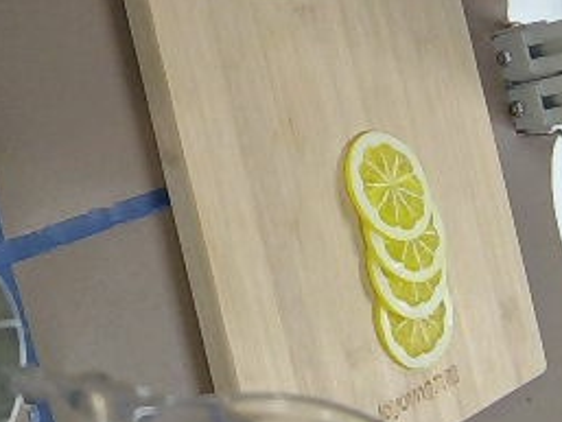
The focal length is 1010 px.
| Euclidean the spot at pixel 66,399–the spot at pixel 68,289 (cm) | 4.5 |
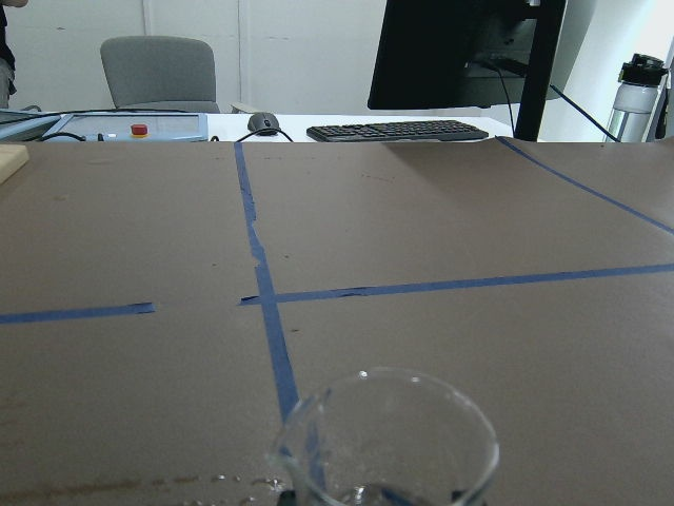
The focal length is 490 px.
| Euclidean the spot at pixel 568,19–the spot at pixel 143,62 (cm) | 159.5 |
